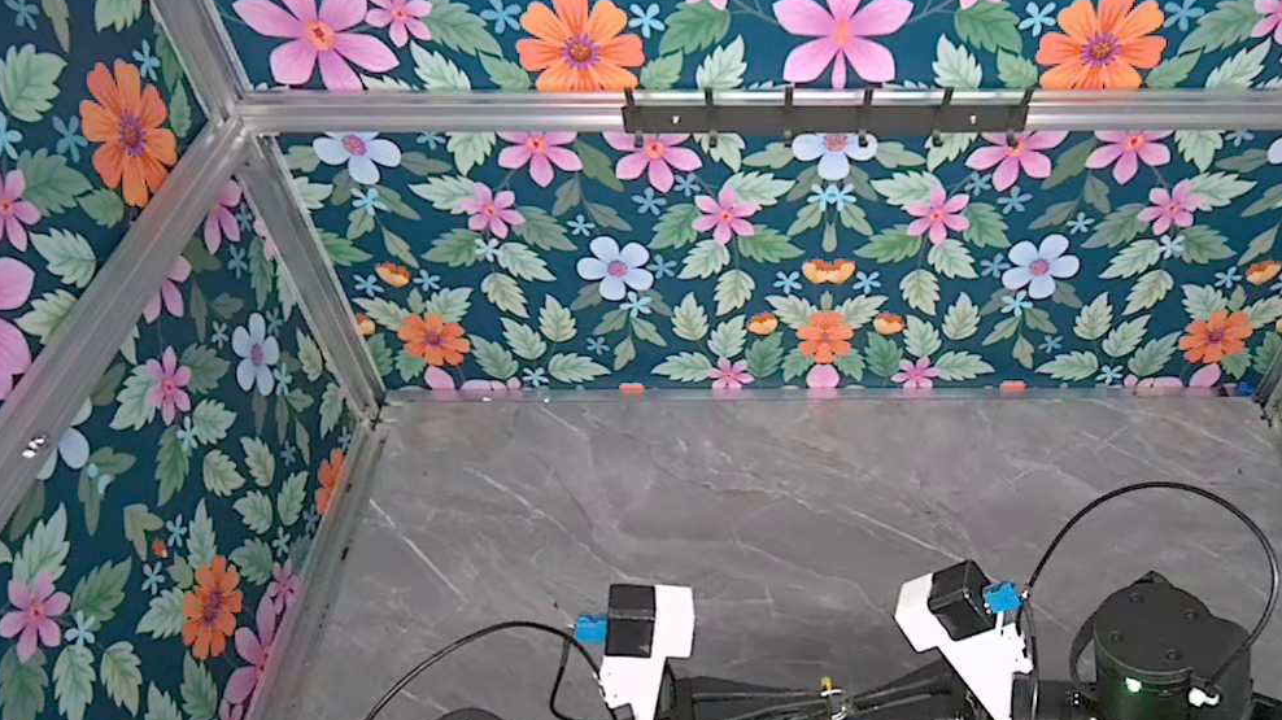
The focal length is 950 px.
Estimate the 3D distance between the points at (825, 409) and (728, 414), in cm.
12.5
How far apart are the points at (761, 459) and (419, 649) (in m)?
0.44
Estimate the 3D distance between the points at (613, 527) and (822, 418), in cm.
30.2
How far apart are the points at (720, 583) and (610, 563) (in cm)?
12.8
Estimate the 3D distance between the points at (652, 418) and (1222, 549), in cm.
70.2
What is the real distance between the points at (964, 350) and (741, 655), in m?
0.50
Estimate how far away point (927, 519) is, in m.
1.11
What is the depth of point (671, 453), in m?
1.17
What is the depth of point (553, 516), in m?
1.11
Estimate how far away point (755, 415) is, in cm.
121.1
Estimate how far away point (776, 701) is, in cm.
54.3
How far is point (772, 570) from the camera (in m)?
1.07
